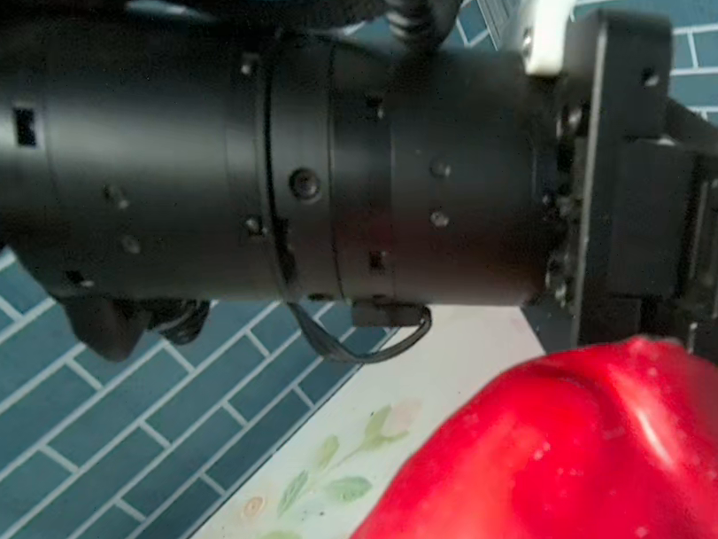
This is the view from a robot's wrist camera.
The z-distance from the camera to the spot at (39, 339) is 632 millimeters.
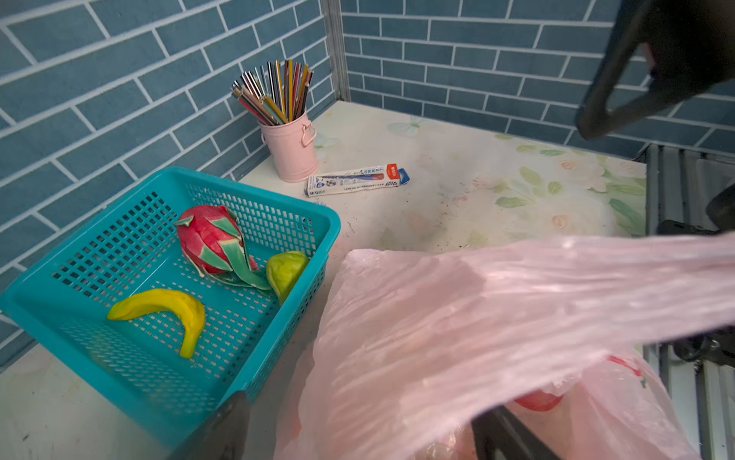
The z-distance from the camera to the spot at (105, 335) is 334 millimeters.
